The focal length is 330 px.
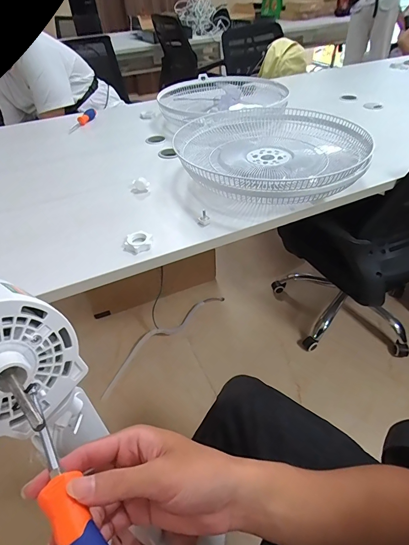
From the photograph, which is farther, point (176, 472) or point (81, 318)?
point (81, 318)

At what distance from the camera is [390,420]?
117.5 cm

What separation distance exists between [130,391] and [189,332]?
36.2cm

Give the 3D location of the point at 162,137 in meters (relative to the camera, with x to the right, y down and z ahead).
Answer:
(-0.139, -0.448, 1.083)

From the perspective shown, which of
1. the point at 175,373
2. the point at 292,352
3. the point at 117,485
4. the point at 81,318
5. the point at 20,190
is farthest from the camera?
the point at 81,318

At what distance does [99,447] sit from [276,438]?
1.194 ft

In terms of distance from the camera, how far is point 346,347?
4.419ft

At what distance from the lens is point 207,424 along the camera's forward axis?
643 mm

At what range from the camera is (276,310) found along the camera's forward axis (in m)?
1.559

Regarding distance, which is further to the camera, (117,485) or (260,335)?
(260,335)

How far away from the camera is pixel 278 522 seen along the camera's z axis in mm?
252

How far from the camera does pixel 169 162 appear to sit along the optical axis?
0.922 meters

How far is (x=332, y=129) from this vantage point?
888 mm

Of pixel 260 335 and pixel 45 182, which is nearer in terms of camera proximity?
pixel 45 182

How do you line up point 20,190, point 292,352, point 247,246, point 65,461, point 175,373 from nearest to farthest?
point 65,461
point 20,190
point 175,373
point 292,352
point 247,246

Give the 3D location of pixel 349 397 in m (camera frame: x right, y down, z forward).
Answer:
(0.550, 0.472, 1.237)

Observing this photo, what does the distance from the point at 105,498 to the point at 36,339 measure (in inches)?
5.33

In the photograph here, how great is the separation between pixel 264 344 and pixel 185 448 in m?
1.223

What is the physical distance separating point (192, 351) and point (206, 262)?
1.609 ft

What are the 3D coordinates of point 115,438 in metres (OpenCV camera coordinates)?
(-0.069, 0.128, 0.252)

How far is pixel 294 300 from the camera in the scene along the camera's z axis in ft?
5.189

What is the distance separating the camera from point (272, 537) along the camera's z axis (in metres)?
0.257

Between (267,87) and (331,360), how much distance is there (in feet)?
3.671
